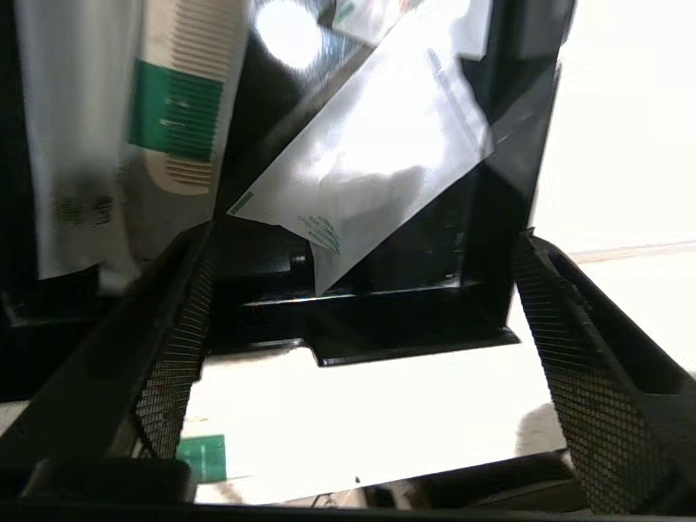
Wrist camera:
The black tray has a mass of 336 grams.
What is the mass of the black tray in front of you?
336 grams

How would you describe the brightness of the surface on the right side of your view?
Overexposed, washed out white

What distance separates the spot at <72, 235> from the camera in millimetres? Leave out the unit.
171

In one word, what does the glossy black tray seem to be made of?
Plastic

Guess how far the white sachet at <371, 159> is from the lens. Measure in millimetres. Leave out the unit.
176

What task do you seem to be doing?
Sorting packaged items with a tray

